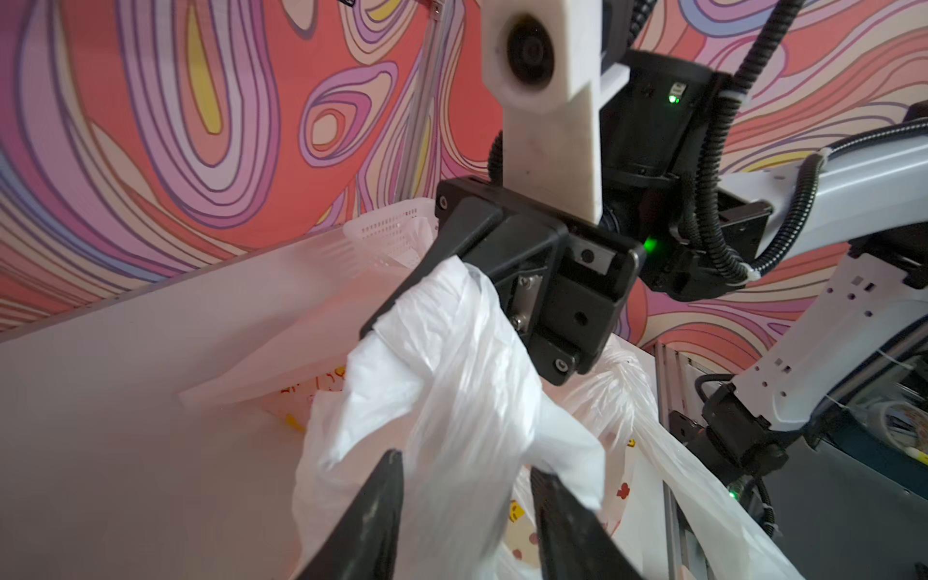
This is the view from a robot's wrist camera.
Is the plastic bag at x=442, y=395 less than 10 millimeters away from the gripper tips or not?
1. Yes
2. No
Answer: 2. No
